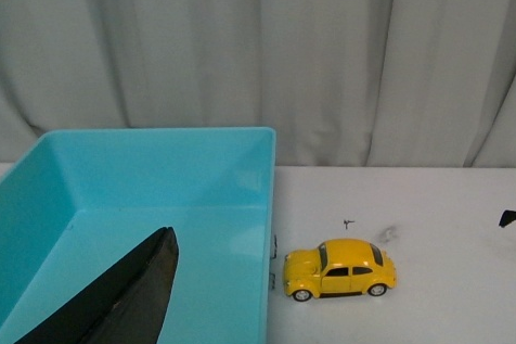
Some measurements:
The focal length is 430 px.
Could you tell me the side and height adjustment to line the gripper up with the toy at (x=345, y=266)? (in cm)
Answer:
right: 2.7, down: 22.0
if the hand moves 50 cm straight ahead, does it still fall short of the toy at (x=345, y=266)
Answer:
No
